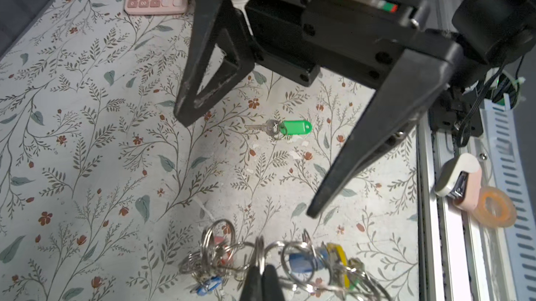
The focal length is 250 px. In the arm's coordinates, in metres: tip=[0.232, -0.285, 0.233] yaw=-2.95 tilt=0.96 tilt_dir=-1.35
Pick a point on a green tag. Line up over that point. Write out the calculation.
Green tag: pixel (290, 126)
Going straight down, the gripper lands at: (267, 281)
Gap right in the image: about 0.040 m
Gap up in the image: about 0.192 m
Image right, in the arm's axes = (cos(yaw), sin(yaw)) = (cos(-2.95), sin(-2.95)) = (-0.982, -0.190)
Image up, in the arm's axes = (-sin(yaw), cos(yaw)) = (0.190, -0.982)
Move = gap right * image right + gap up * image up = 0.040 * (-0.982, -0.190) + 0.192 * (0.190, -0.982) = (-0.003, -0.196) m
New position = tip + move = (0.232, -0.285) + (-0.003, -0.196) = (0.229, -0.481) m
Length of the move = sqrt((-0.003)^2 + (-0.196)^2) = 0.196 m
Lined up before the move (within 0.02 m)? 0.196 >= 0.02, so no
